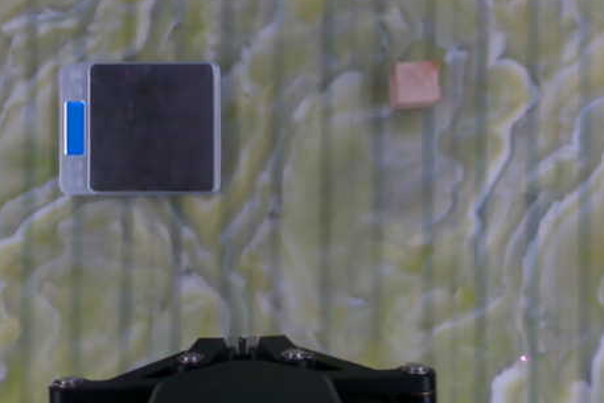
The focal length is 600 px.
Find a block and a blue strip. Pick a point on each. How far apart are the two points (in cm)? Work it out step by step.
Block: at (414, 78), depth ≈ 44.7 cm
Blue strip: at (75, 107), depth ≈ 47.6 cm
Offset across the image ≈ 26.2 cm
Depth offset = 47.6 - 44.7 = 2.9 cm
Straight-line distance = √(offset across the image² + depth offset²) = √(26.2² + 2.9²) = 26.4 cm
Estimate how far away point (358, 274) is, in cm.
47.6
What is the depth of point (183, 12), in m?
0.49
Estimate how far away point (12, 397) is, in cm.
48.6
